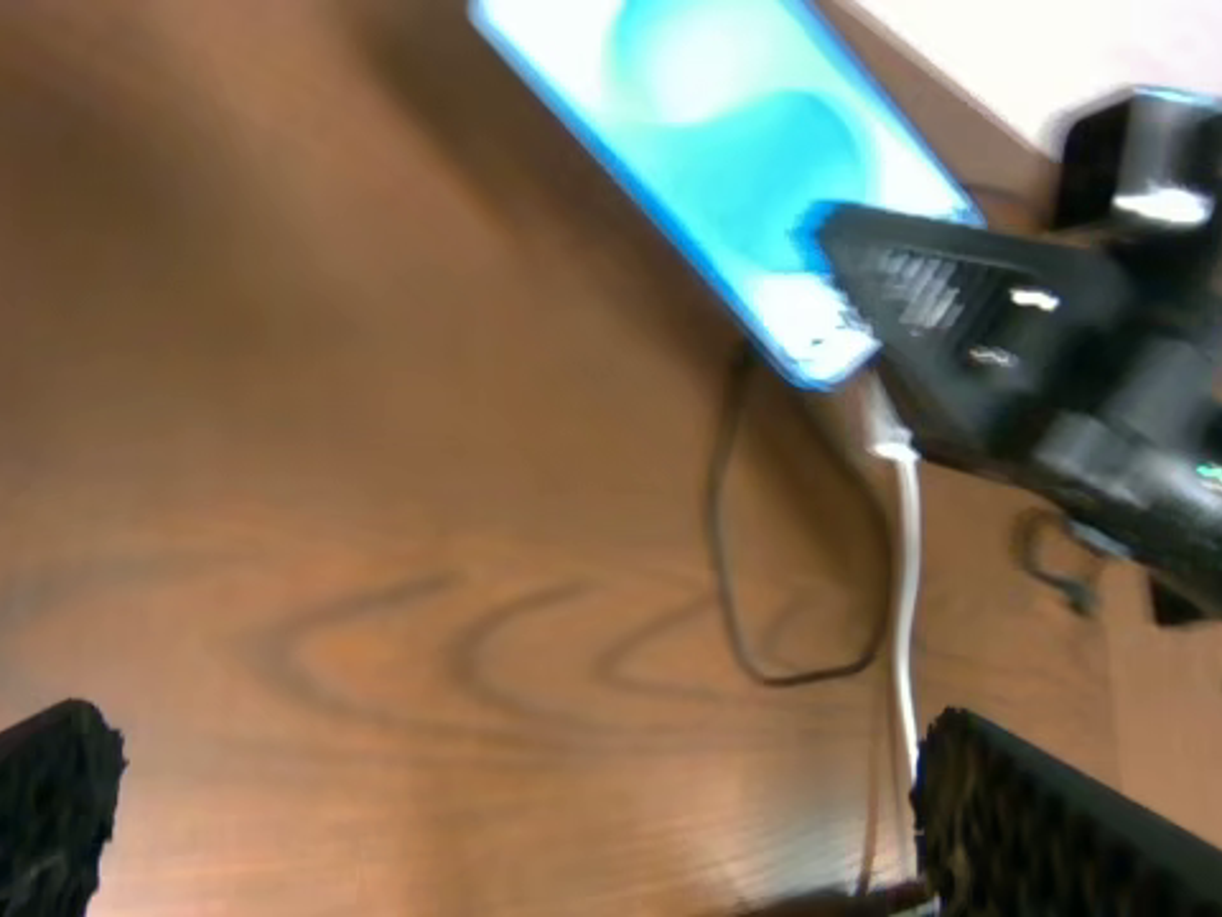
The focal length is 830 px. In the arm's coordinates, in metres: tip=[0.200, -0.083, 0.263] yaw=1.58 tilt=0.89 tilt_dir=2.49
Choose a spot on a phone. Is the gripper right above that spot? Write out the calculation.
Phone: at (714, 92)
Where the gripper would land: (80, 664)
Gap right in the image ≈ 0.109 m
Gap up in the image ≈ 0.166 m
Image right, in the arm's axes = (cos(yaw), sin(yaw)) = (cos(1.58), sin(1.58)) = (-0.009, 1.000)
Image up, in the arm's axes = (-sin(yaw), cos(yaw)) = (-1.000, -0.009)
Move = gap right × image right + gap up × image up = 0.109 × (-0.009, 1.000) + 0.166 × (-1.000, -0.009) = (-0.167, 0.108) m
Target = tip + move = (0.200, -0.083) + (-0.167, 0.108) = (0.033, 0.025) m
Length of the move = √((-0.167)² + 0.108²) = 0.199 m
Lined up (within 0.02 m)? 0.199 ≥ 0.02, so no
